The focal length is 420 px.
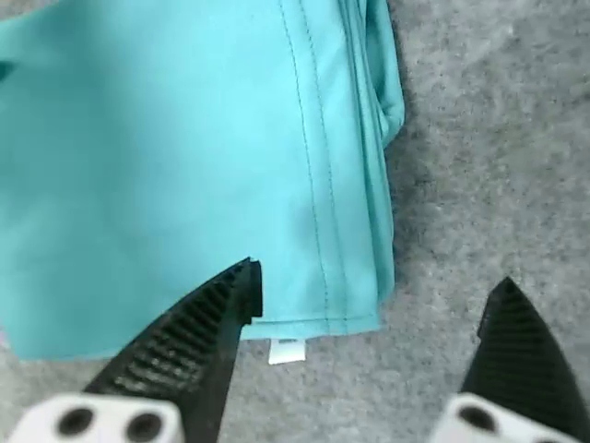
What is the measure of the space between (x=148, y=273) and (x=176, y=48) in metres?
0.096

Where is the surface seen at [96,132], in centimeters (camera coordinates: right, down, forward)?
(-8.5, -3.7, 18.5)

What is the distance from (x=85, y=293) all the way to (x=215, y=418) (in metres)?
0.125

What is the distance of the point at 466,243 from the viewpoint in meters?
0.151

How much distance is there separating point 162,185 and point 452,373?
5.39 inches

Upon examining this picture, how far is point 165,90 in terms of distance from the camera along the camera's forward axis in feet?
0.569

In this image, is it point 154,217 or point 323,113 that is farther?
point 154,217

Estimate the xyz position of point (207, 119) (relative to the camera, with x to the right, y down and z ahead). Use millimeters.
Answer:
(-33, -39, 170)

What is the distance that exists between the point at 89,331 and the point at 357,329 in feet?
0.396

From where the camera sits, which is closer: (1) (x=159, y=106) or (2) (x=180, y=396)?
(2) (x=180, y=396)

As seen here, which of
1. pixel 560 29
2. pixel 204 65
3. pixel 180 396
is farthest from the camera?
pixel 204 65

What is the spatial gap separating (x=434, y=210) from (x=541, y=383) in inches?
3.08

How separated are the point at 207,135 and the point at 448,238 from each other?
0.102 m

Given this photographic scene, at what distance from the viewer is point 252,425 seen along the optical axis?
0.592 feet

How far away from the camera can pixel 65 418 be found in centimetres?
7.3

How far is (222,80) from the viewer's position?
0.165m

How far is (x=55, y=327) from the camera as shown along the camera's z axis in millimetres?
192

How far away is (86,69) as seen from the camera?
0.597ft

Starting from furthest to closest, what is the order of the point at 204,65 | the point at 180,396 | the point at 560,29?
1. the point at 204,65
2. the point at 560,29
3. the point at 180,396

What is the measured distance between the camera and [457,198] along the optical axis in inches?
5.94

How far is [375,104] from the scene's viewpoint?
15.0 cm

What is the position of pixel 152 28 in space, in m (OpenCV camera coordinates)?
(-0.055, -0.076, 0.170)

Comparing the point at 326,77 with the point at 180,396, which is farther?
the point at 326,77
